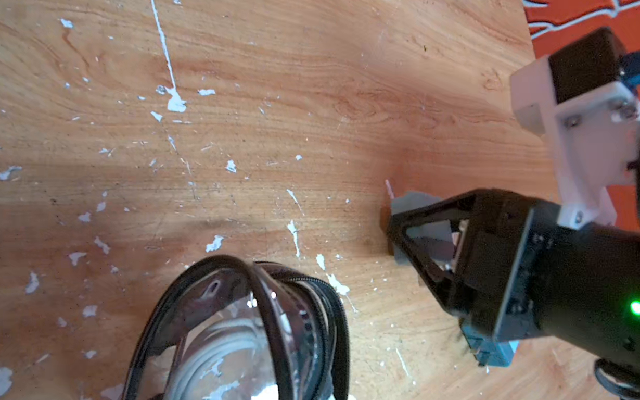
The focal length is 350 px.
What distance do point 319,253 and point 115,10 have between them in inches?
6.77

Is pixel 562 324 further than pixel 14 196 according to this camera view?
Yes

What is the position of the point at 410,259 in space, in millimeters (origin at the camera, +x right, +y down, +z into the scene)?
(65, 41, 257)

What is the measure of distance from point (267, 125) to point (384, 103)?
12.6 centimetres

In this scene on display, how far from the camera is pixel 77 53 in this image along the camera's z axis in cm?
16.7

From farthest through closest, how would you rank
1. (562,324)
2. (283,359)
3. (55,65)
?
(562,324)
(55,65)
(283,359)

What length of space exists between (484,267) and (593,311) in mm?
50

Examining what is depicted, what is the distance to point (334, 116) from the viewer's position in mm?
269

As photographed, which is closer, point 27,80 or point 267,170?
point 27,80

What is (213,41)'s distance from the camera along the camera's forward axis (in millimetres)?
218

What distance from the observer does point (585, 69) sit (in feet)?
0.641

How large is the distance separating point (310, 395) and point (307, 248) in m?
0.133

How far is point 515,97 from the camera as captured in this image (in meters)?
0.220

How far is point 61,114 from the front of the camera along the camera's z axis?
0.509 feet

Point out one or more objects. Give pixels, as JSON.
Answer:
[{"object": "clear case", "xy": [186, 386]}]

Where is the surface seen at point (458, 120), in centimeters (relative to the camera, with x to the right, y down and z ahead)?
(14.0, -7.5, 38.2)

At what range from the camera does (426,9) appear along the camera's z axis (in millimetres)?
393

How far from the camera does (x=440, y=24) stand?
0.406m
